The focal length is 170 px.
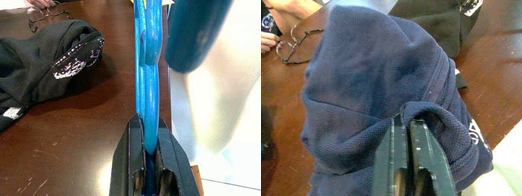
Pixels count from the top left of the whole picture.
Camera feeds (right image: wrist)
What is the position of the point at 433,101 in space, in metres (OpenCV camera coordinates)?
(0.027, 0.002, 0.113)

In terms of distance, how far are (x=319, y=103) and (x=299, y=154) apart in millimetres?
220

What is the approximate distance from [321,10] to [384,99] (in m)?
0.638

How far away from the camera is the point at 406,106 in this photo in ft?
0.328

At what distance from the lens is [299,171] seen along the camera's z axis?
0.851 ft

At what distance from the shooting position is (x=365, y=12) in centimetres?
11.2

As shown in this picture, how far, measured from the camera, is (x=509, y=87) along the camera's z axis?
228 mm

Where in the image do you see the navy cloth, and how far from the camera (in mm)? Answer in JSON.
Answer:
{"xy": [375, 69], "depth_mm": 119}

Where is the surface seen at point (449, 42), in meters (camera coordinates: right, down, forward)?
(0.088, -0.088, 0.262)

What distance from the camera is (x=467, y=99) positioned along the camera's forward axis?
0.236 m

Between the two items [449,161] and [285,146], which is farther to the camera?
[285,146]

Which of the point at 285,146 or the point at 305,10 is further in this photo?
the point at 305,10

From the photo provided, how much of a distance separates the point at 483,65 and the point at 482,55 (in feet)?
0.073

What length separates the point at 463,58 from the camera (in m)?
0.280

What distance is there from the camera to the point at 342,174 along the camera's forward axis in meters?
0.105

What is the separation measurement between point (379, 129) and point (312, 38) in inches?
19.54

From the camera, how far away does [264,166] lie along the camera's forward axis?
0.287 metres

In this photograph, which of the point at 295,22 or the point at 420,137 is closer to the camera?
the point at 420,137
